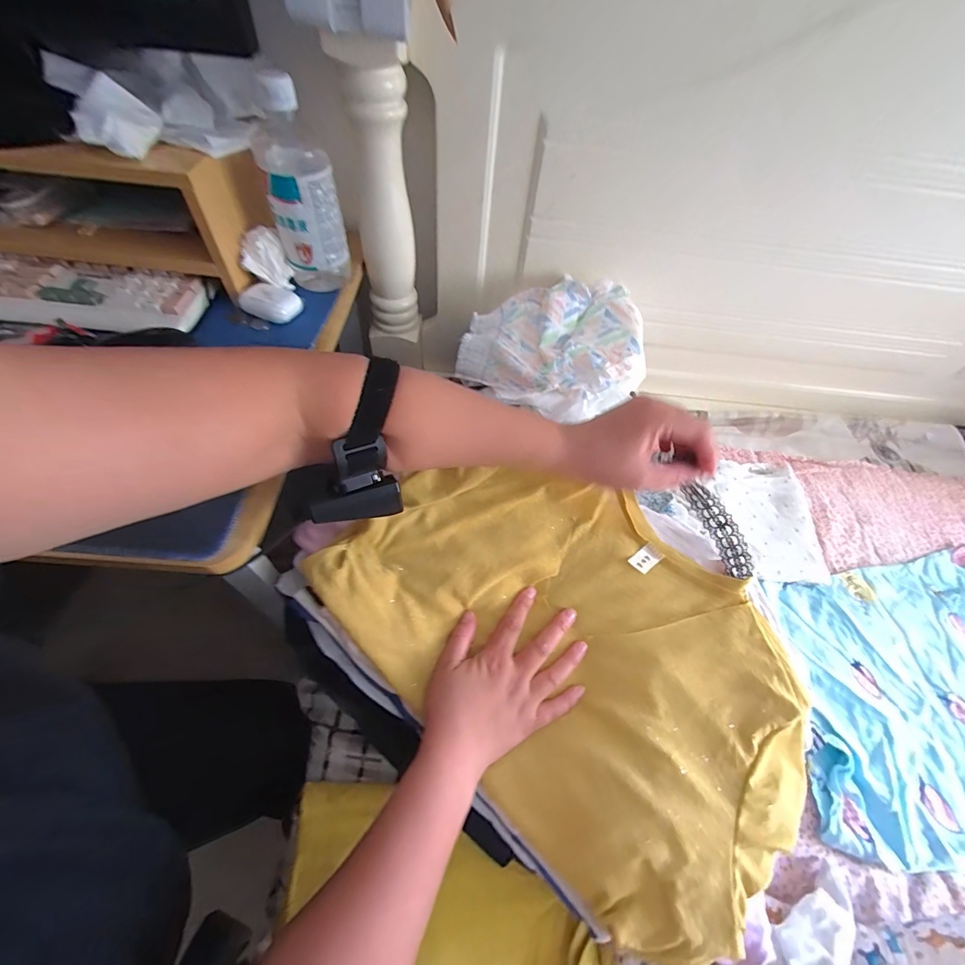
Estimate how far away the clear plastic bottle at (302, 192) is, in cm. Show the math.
Opposite edges: (277, 114), (331, 291)
Physical size ~ 19.7 cm
Size in the image = sqrt((331 - 277)**2 + (291 - 114)**2) = 185 px
Focal length ~ 410 px
Distance = focal length * physical size / size in the image = 410 * 19.7 / 185 = 43.7 cm
